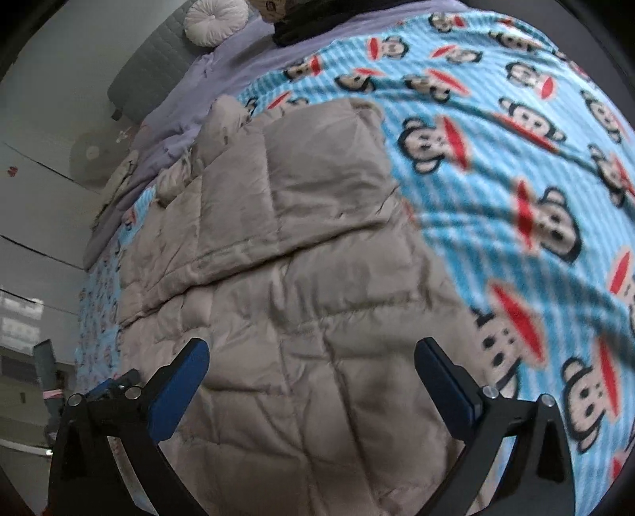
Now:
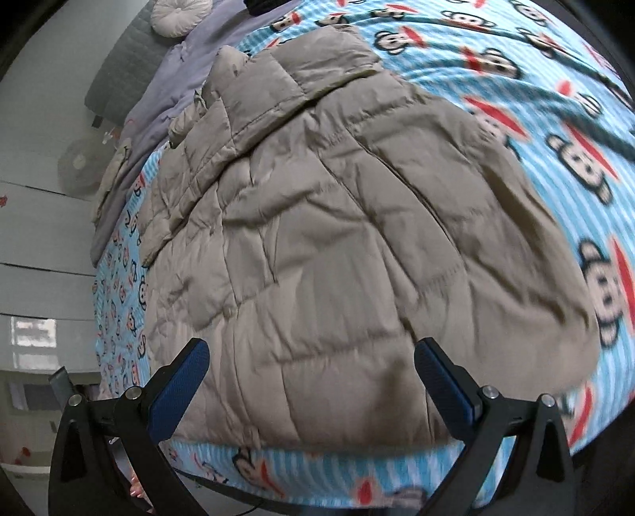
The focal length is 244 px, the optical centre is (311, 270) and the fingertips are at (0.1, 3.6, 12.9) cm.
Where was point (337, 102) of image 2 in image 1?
[315, 270]
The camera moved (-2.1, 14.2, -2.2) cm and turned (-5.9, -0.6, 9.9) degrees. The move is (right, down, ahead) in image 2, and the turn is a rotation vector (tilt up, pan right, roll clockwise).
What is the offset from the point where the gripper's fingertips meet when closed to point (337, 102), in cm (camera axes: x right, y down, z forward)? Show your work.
Same point in image 1: (315, 270)
Lens distortion: too large to triangulate
Depth ≈ 19.2 cm
Right of the camera ≈ 2.5 cm
Down from the camera ≈ -16.1 cm
Offset = (right, down, depth) - fingertips = (2.5, -16.1, 19.2) - (0.1, 3.6, 12.9) = (2.4, -19.7, 6.3) cm
If I closed now, would that point be between the fingertips? no
